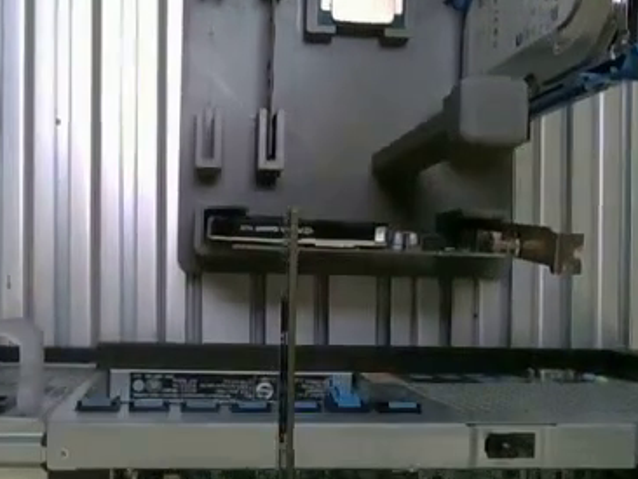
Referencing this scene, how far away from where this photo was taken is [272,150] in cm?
40.4

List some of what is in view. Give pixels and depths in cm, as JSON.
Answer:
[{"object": "green expansion card", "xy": [372, 234], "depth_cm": 35.6}]

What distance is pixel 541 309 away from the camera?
1.494 ft

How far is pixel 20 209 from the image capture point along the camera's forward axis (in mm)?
392

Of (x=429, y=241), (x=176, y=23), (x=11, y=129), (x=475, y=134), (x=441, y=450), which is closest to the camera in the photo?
(x=441, y=450)

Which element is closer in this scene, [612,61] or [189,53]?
[612,61]

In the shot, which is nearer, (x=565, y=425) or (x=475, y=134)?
(x=565, y=425)

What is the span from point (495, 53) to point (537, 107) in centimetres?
5.0

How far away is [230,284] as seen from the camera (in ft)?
1.365

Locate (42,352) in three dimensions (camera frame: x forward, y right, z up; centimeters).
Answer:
(26.7, -11.3, -4.6)

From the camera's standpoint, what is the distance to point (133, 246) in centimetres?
40.4

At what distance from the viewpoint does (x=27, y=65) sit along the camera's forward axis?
399 mm

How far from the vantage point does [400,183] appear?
43.5 centimetres

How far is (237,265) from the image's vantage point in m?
0.412

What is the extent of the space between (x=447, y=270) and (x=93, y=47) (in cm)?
25.7

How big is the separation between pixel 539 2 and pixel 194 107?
0.193m

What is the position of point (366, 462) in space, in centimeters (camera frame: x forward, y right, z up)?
(25.2, 1.8, -8.2)

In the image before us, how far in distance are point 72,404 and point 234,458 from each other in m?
0.074
